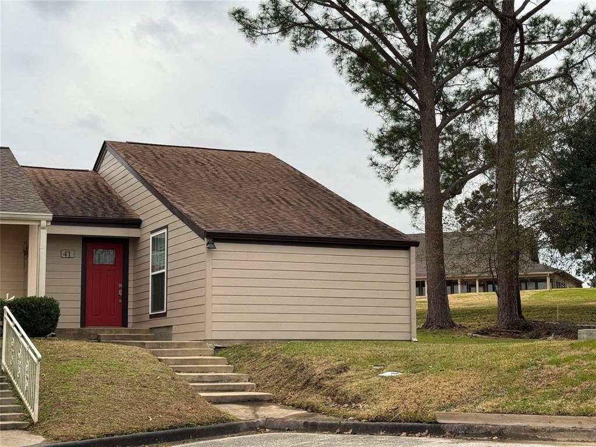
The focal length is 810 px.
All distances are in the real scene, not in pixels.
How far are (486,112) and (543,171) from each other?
804 cm

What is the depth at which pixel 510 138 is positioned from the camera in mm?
22438

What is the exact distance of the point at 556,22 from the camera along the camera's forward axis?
24578mm

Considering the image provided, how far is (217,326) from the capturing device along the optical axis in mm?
16062

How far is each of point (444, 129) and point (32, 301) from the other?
17.3m

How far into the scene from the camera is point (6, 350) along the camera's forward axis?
1267cm

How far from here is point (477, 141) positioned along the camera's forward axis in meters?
27.6

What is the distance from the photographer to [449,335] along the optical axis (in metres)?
22.2

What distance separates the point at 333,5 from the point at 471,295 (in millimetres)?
23459

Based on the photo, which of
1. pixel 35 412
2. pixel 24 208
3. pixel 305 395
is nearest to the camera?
pixel 35 412

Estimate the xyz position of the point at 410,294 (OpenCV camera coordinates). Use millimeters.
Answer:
(2560, 1621, 18297)

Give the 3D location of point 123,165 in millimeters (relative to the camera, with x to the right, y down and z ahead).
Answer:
(-4466, -1484, 20625)

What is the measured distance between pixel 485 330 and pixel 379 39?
943 cm

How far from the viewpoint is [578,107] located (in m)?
20.3

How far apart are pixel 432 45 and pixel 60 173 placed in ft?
39.3

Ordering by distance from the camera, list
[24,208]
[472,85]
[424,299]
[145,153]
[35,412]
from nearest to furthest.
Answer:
1. [35,412]
2. [24,208]
3. [145,153]
4. [472,85]
5. [424,299]

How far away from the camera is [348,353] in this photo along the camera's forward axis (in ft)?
45.5

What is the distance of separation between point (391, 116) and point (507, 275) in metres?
7.91

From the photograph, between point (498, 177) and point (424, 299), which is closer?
point (498, 177)

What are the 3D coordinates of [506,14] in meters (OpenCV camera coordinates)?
(5.65, -5.65, 21.80)

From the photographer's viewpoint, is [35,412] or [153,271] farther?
[153,271]

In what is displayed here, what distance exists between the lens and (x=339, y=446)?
916 centimetres

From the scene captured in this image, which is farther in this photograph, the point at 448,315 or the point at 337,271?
the point at 448,315
